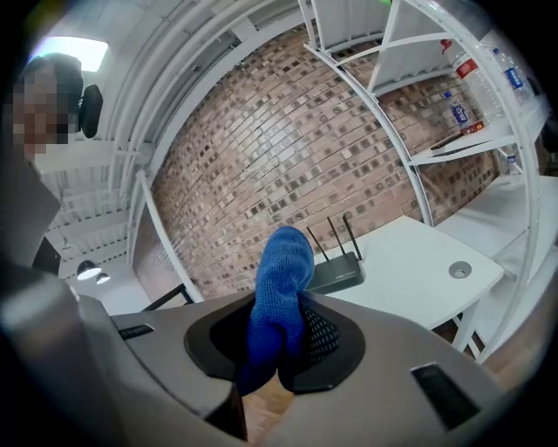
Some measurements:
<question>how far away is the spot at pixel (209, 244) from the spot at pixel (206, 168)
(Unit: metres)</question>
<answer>I'd say 0.692 m.</answer>
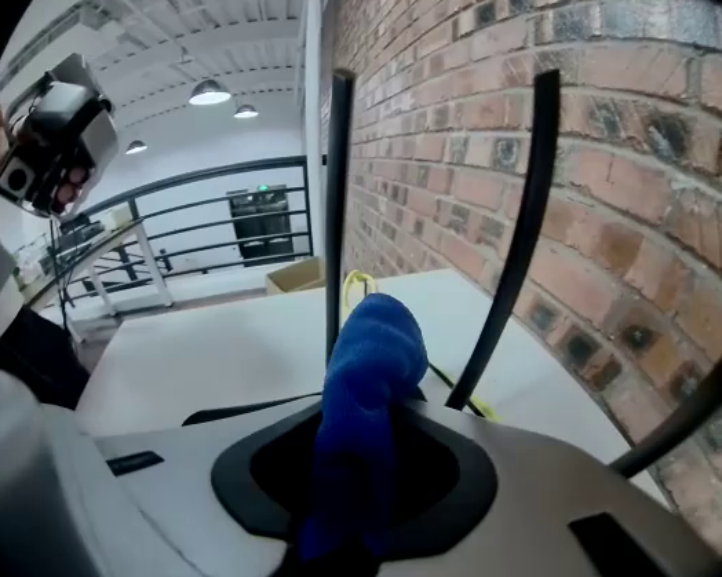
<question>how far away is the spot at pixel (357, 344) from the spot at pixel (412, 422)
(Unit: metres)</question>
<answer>I'd say 0.042 m.</answer>
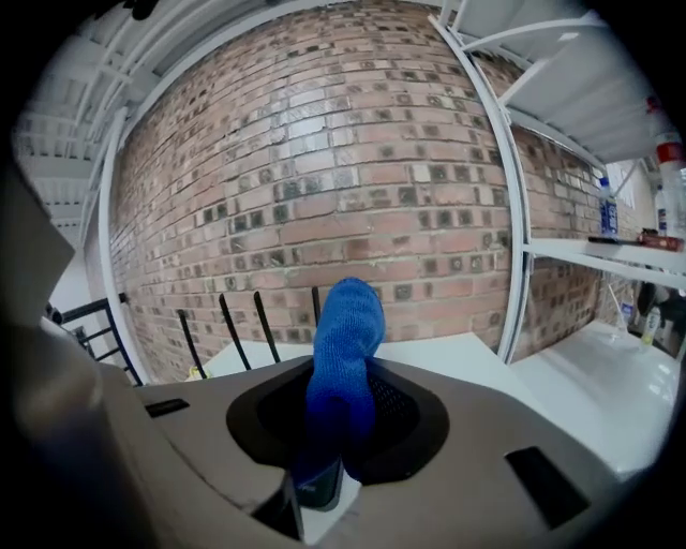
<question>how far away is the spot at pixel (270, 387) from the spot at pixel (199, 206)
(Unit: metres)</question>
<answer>I'd say 0.693 m.</answer>
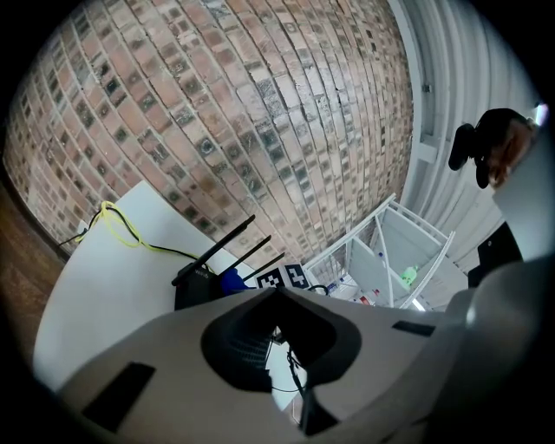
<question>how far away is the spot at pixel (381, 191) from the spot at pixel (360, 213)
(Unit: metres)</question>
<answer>I'd say 0.283 m.</answer>
